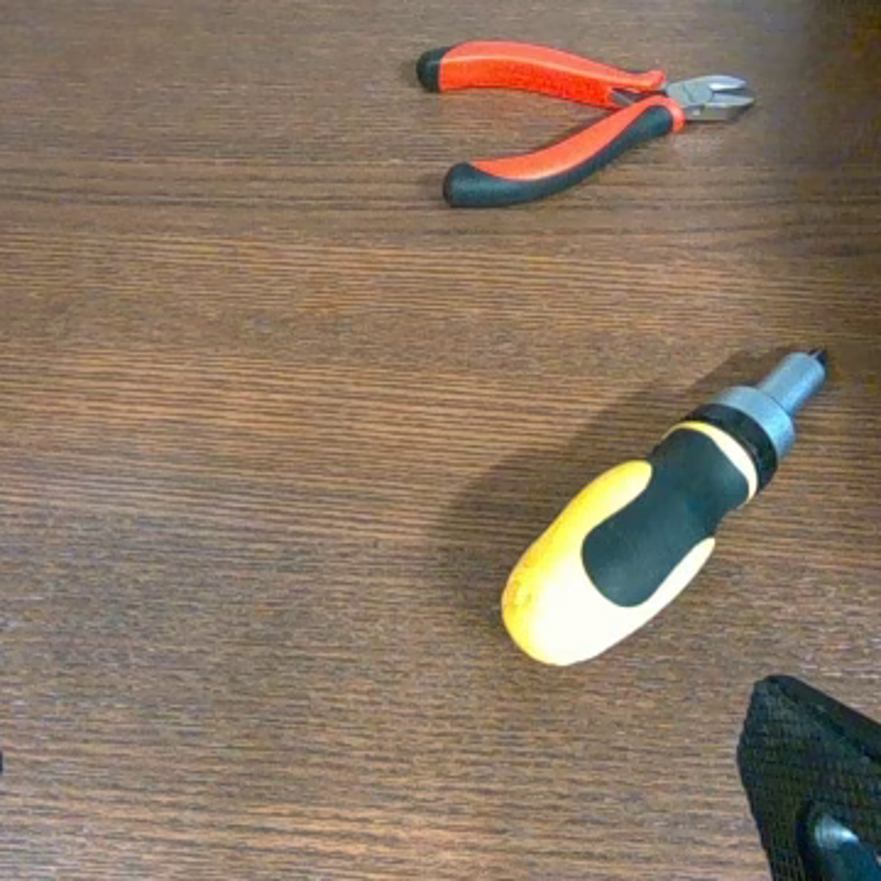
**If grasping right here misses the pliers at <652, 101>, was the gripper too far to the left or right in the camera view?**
Left

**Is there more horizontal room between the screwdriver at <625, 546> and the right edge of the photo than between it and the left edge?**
No

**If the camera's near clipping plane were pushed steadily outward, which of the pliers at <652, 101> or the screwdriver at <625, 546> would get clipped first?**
The screwdriver

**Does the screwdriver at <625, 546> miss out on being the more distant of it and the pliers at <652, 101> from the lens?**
Yes

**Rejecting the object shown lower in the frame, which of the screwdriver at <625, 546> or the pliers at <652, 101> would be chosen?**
The pliers

